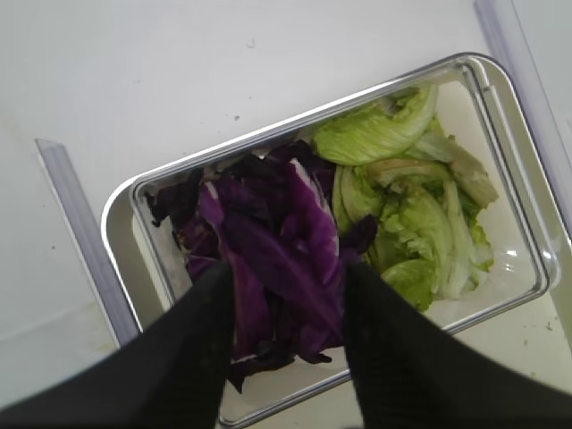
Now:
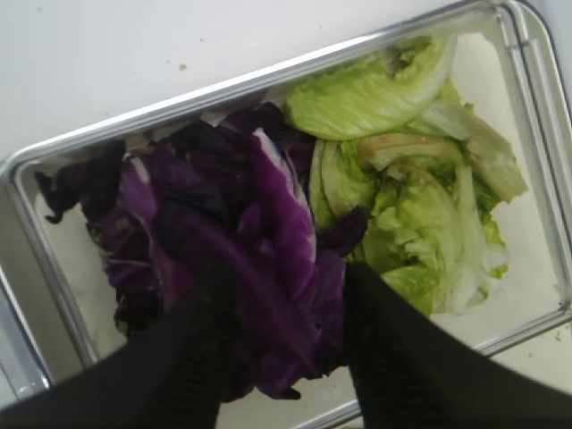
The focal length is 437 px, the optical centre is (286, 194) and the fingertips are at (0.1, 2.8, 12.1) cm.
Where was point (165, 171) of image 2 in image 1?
[228, 191]
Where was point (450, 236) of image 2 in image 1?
[442, 235]
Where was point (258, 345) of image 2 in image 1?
[298, 319]
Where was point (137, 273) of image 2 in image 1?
[208, 266]
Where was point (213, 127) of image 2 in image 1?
[260, 159]
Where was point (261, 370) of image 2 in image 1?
[301, 339]
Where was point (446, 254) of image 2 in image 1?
[440, 249]
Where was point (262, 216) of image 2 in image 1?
[298, 223]
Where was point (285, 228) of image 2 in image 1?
[315, 231]
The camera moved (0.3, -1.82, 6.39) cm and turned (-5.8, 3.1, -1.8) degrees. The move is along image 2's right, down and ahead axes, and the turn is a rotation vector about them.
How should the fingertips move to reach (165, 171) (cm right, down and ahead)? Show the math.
In image 1: (228, 191)
Lens distortion: small
With the camera's turn undone = (228, 191) rotated by (5.8, -3.1, 1.8) degrees = (204, 144)
Parallax in x = 204 - 165 = 39 px
Pixels from centre = 204 - 286 = -82 px
Depth = (focal length × move right - pixels from centre × move ahead) / parallax = (437 × 0.3 - (-82) × 6.39) / 39 = (131.1 - (-523.98)) / 39 = 655.08 / 39 = 16.8 cm
Right of the camera = (x - centre x) × depth / focal length = (165 - 286) × 16.8 / 437 = -4.7 cm
Down from the camera = (y - centre y) × depth / focal length = (171 - 194) × 16.8 / 437 = -0.9 cm
From the fingertips = (right, down, depth) - fingertips = (-4.7, -0.9, 16.8) - (0.1, 2.8, 12.1) = (-4.8, -3.7, 4.7) cm
Between the fingers? no
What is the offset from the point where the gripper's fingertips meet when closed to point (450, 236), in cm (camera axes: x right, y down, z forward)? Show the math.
In image 1: (442, 235)
Lens distortion: small
With the camera's turn undone = (442, 235) rotated by (5.8, -3.1, 1.8) degrees = (414, 195)
Parallax in y = 195 - 236 = -41 px
Pixels from centre = 195 - 194 = 1 px
Depth = (focal length × move down - pixels from centre × move ahead) / parallax = (437 × (-1.82) - 1 × 6.39) / (-41) = (-795.34 - 6.39) / (-41) = -801.73 / (-41) = 19.6 cm
Right of the camera = (x - centre x) × depth / focal length = (450 - 286) × 19.6 / 437 = 7.4 cm
Down from the camera = (y - centre y) × depth / focal length = (236 - 194) × 19.6 / 437 = 1.9 cm
From the fingertips = (right, down, depth) - fingertips = (7.4, 1.9, 19.6) - (0.1, 2.8, 12.1) = (7.3, -0.9, 7.5) cm
Between the fingers? no
